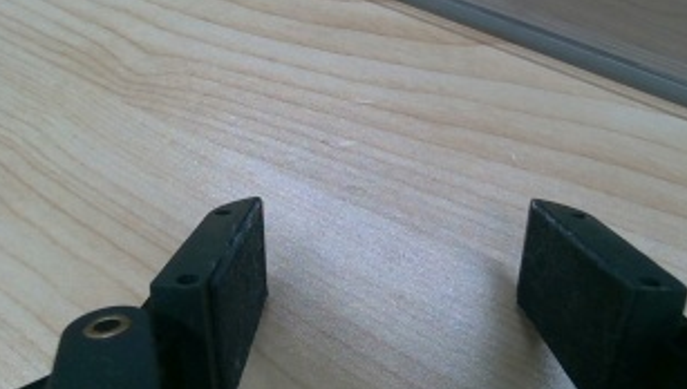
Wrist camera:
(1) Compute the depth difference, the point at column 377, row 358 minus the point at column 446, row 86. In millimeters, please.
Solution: Approx. -39 millimetres.
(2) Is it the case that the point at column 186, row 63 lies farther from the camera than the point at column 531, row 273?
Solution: Yep.
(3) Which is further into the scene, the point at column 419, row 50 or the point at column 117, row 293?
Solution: The point at column 419, row 50.
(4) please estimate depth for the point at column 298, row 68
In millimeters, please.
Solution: Approx. 142 millimetres.
